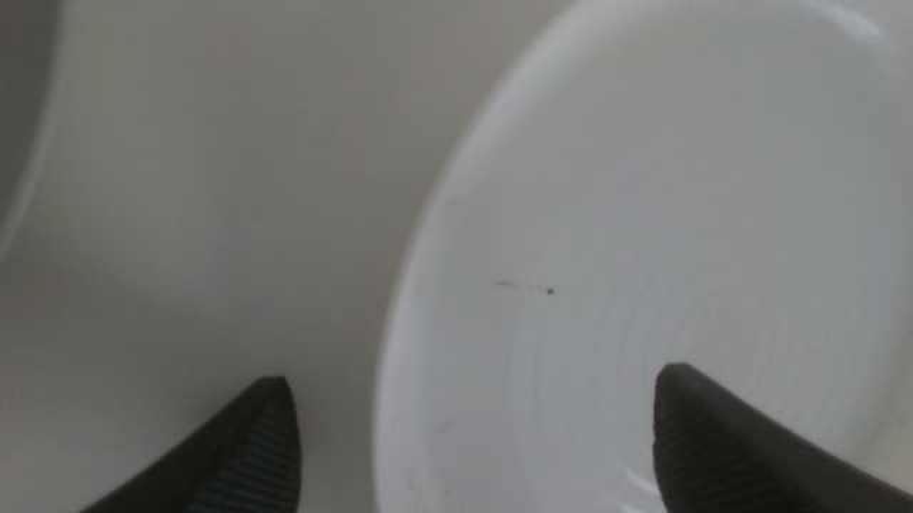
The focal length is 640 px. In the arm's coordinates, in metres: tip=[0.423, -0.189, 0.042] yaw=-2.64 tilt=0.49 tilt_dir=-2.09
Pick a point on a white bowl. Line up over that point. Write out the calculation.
White bowl: pixel (685, 214)
Spot straight below the gripper: (455, 393)
Error right in the image ≈ 0.058 m
Error up in the image ≈ 0.033 m
Image right, in the arm's axes = (cos(yaw), sin(yaw)) = (cos(-2.64), sin(-2.64)) = (-0.877, -0.481)
Image up, in the arm's axes = (-sin(yaw), cos(yaw)) = (0.481, -0.877)
Move = error right * image right + error up * image up = 0.058 * (-0.877, -0.481) + 0.033 * (0.481, -0.877) = (-0.035, -0.057) m
New position = tip + move = (0.423, -0.189) + (-0.035, -0.057) = (0.388, -0.246) m
Distance to move = sqrt((-0.035)^2 + (-0.057)^2) = 0.067 m
Lined up already (within 0.02 m)? 0.067 >= 0.02, so no
